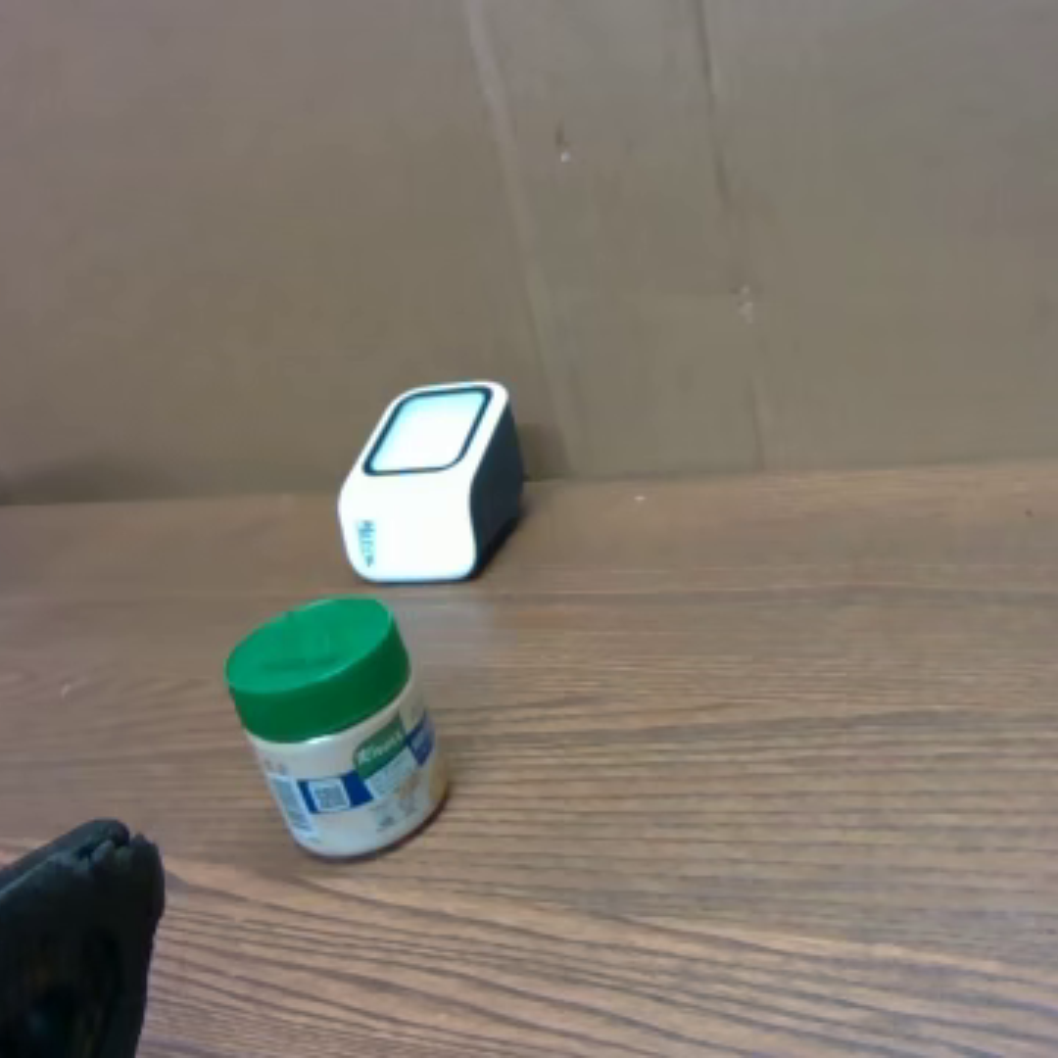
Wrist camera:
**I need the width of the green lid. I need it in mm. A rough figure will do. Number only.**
63

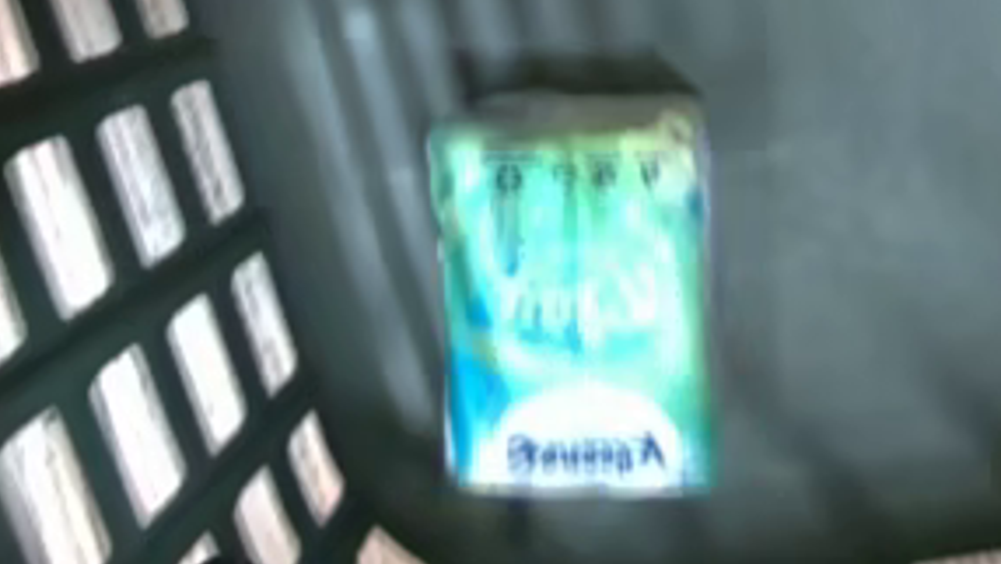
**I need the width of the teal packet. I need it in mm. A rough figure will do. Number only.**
48

